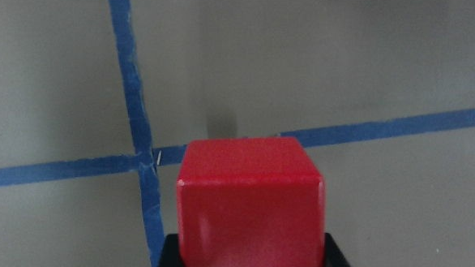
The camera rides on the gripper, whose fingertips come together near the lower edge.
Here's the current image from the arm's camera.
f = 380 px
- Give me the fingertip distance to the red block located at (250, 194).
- The gap is 4.3 centimetres.
